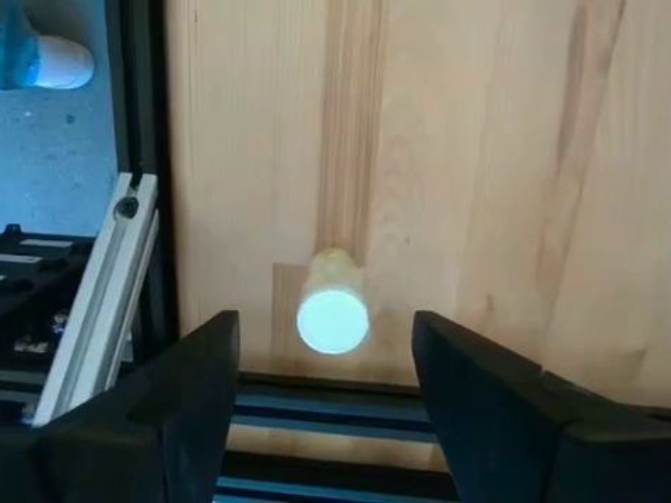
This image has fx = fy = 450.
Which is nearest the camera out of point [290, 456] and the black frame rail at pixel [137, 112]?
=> black frame rail at pixel [137, 112]
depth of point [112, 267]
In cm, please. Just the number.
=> 18.8
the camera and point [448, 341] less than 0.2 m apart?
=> Yep
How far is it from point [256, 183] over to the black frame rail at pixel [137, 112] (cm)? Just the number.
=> 6.6
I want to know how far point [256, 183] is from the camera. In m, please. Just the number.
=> 0.216
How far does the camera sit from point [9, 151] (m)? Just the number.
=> 1.039
